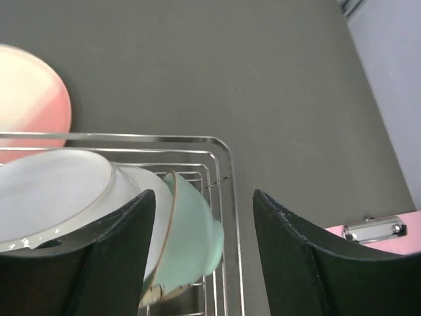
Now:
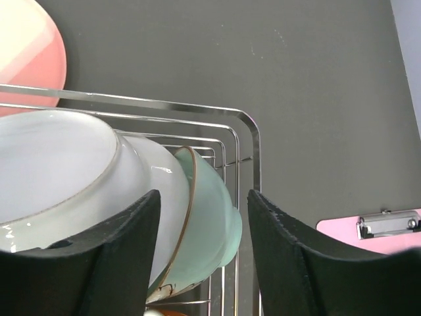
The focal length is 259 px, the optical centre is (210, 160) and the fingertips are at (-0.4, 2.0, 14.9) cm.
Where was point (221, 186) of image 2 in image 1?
[202, 203]
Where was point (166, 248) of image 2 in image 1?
[154, 252]
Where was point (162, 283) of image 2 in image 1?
[152, 283]
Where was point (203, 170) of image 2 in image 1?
[183, 189]
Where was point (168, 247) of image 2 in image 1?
[153, 253]
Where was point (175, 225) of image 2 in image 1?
[159, 235]
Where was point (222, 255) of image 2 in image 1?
[206, 261]
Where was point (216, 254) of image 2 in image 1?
[200, 258]
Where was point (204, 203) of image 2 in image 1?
[185, 216]
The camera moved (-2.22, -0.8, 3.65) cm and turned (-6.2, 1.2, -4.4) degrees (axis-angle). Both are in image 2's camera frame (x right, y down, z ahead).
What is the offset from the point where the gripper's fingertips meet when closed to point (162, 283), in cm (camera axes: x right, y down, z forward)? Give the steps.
Match in image 1: (152, 283)
Lens distortion: small
With the camera's turn undone = (152, 283) rotated by (6.2, -1.2, 4.4) degrees = (141, 246)
Shift in y = 246 - 283 = -37 px
Pixels from centre = 246 - 160 = 86 px
Depth = (focal length * move down - pixels from centre * move ahead) / shift = (259 * (-0.8) - 86 * 3.65) / (-37) = (-207.2 - 313.9) / (-37) = -521.1 / (-37) = 14.1 cm
Right of the camera = (x - centre x) * depth / focal length = (162 - 210) * 14.1 / 259 = -2.6 cm
Down from the camera = (y - centre y) * depth / focal length = (283 - 160) * 14.1 / 259 = 6.7 cm
Offset = (right, down, depth) - fingertips = (-2.6, 6.7, 14.1) - (-0.4, 2.0, 14.9) = (-2.2, 4.7, -0.8) cm
Would closing now pinch that exact spot? no
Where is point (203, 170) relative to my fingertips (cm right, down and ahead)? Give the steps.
Match in image 1: (183, 189)
Lens distortion: small
With the camera's turn undone = (183, 189) rotated by (6.2, -1.2, 4.4) degrees = (177, 159)
Shift in x = 177 - 203 = -26 px
Pixels from centre = 177 - 210 = -33 px
Depth = (focal length * move right - pixels from centre * move ahead) / shift = (259 * (-2.22) - (-33) * 3.65) / (-26) = (-574.98 - (-120.45)) / (-26) = -454.53 / (-26) = 17.5 cm
Right of the camera = (x - centre x) * depth / focal length = (203 - 210) * 17.5 / 259 = -0.5 cm
Down from the camera = (y - centre y) * depth / focal length = (170 - 160) * 17.5 / 259 = 0.7 cm
Offset = (right, down, depth) - fingertips = (-0.5, 0.7, 17.5) - (-0.4, 2.0, 14.9) = (-0.1, -1.3, 2.6) cm
Would closing now pinch that exact spot? no
